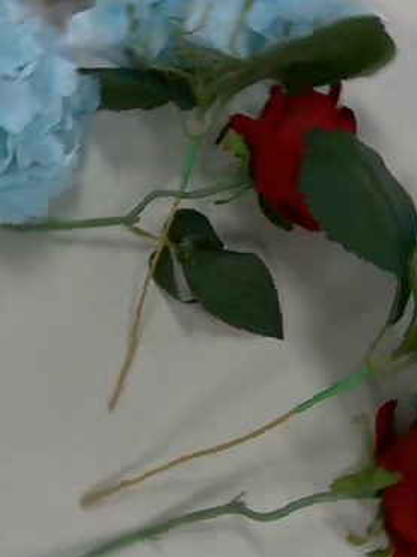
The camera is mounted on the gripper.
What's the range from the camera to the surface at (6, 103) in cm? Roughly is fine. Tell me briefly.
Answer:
Estimated at 36 cm.
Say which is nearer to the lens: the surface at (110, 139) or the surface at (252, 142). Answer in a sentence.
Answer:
It looks like the surface at (252, 142) is nearer.
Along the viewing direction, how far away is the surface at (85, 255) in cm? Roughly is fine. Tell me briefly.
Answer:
Somewhere near 40 cm.
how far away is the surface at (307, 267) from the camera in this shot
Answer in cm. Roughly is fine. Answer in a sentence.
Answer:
It's 36 cm away.
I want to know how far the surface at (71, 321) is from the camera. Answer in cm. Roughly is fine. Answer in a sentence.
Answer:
That's 39 cm.
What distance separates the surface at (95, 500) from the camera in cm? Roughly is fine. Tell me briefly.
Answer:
Close to 36 cm.
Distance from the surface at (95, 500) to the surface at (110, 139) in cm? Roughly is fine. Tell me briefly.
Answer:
Best guess: 24 cm.
